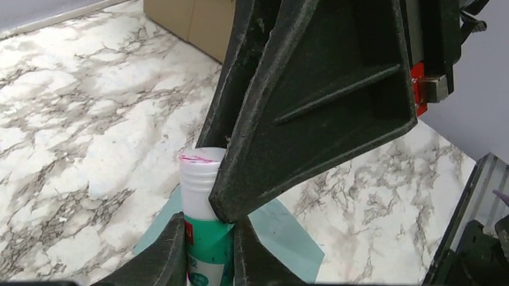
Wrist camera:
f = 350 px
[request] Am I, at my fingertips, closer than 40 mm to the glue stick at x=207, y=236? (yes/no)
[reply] Yes
